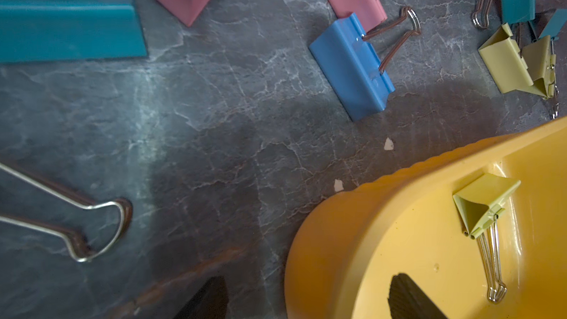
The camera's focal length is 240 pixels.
<question>Which direction, left or right, would the blue clip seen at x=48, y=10 travel in this view if relocated to the gripper's other side? Return JSON.</question>
<answer>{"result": "right"}</answer>
<question>Which half of the picture would contain the blue clip, left or right, after a flip that keeps the left and right edges where they are? Return JSON.</question>
<answer>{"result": "left"}</answer>
